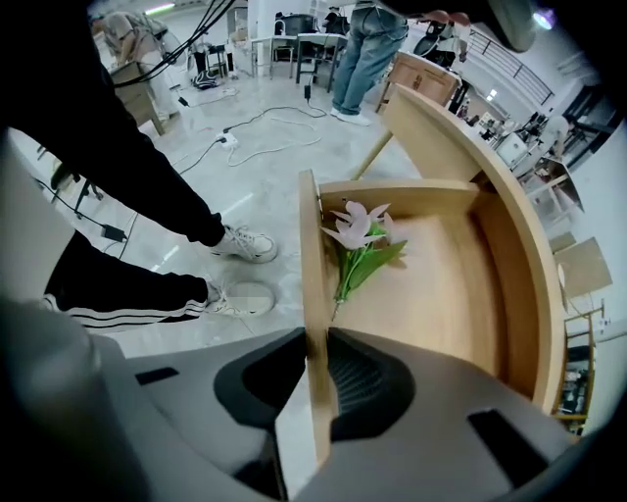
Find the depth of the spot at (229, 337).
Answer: about 380 mm
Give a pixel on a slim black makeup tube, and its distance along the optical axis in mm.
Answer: not in view
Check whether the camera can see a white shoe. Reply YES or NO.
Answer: YES
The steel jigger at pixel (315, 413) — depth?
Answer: no steel jigger in this image
